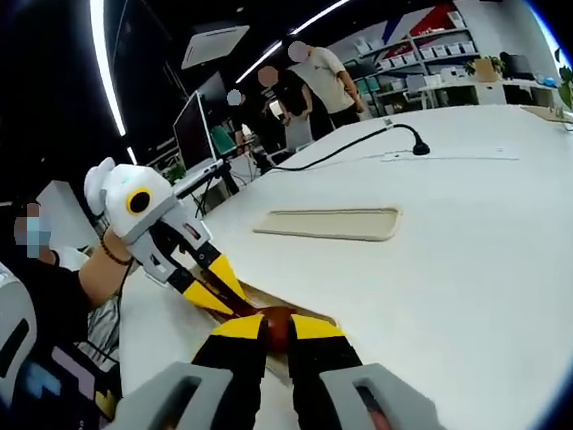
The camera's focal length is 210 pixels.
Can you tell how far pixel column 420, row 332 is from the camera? It's 10.0 cm away.
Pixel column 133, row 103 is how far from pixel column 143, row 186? I get 428.9 cm.
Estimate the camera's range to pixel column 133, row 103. Looks like 275.2 cm.
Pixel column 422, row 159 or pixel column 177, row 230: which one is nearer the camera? I'd say pixel column 177, row 230.
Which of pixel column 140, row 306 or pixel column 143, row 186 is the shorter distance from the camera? Pixel column 143, row 186 is nearer the lens.
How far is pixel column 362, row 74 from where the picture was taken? The depth is 288.2 cm.
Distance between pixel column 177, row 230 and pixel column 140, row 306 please That's roughly 24.0 cm.
